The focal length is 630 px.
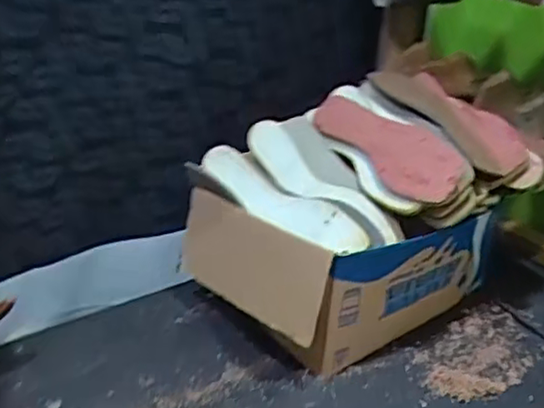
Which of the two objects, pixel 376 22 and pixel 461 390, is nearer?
pixel 461 390

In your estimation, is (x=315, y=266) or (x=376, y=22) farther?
(x=376, y=22)

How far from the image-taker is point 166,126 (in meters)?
0.982

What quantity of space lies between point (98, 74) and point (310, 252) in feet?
1.220

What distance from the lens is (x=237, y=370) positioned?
80.9 centimetres

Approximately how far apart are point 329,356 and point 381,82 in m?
0.379

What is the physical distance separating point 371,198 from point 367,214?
0.079ft

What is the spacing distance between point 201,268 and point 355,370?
0.775 ft

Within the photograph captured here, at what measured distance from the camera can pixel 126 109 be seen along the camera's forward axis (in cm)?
93.5

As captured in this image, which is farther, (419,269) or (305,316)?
(305,316)

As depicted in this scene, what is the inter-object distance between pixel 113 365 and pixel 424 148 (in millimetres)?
458

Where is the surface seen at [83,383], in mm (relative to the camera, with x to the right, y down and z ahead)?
(-219, 209, 743)

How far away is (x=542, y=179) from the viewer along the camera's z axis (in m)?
0.798

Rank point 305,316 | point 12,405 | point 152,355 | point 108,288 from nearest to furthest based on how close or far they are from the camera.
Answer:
point 12,405, point 152,355, point 305,316, point 108,288

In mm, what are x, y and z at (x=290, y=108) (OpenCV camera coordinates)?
(30, -155, 1031)

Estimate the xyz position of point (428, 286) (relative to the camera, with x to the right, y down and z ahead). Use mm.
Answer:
(197, 104, 794)

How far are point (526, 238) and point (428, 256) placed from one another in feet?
1.537

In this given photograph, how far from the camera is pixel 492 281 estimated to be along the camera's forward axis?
3.128 feet

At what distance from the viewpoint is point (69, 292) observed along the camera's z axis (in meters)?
0.984

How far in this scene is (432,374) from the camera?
0.776 m

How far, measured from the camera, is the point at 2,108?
805 mm

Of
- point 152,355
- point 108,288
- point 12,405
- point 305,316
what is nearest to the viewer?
point 12,405

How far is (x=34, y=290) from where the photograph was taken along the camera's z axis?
3.132ft
